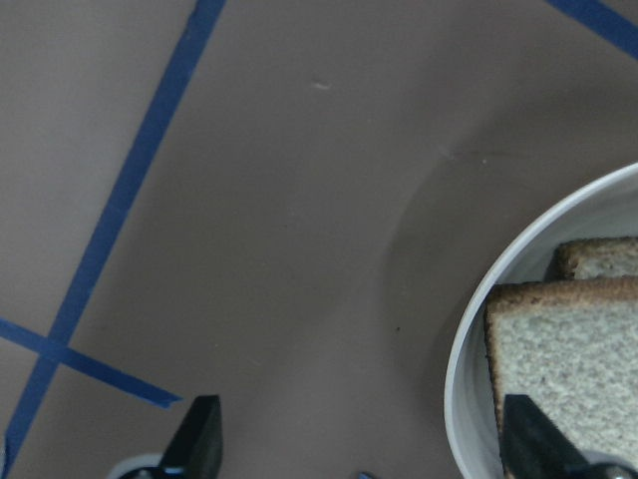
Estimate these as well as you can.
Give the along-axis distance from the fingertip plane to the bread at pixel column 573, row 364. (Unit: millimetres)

20

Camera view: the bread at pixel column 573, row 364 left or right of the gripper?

right

